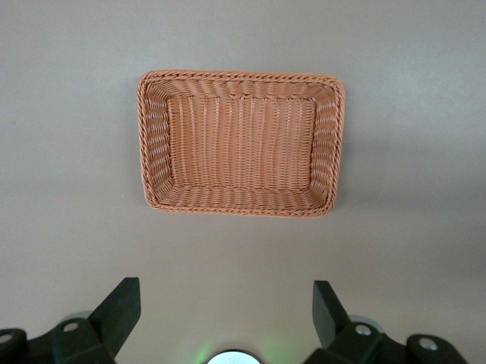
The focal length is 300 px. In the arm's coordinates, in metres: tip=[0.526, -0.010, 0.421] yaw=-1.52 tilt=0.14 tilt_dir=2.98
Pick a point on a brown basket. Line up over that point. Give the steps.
Brown basket: at (244, 143)
Going straight down, the gripper lands at: (246, 169)
Gap right in the image ≈ -0.003 m
Gap up in the image ≈ 0.050 m
Image right, in the arm's axes = (cos(yaw), sin(yaw)) = (cos(-1.52), sin(-1.52)) = (0.051, -0.999)
Image up, in the arm's axes = (-sin(yaw), cos(yaw)) = (0.999, 0.051)
Move = gap right * image right + gap up * image up = -0.003 * (0.051, -0.999) + 0.050 * (0.999, 0.051) = (0.050, 0.006) m
Target = tip + move = (0.526, -0.010) + (0.050, 0.006) = (0.576, -0.004) m
Distance to move = sqrt(0.050^2 + 0.006^2) = 0.050 m
Already lined up (within 0.02 m)? 0.050 >= 0.02, so no
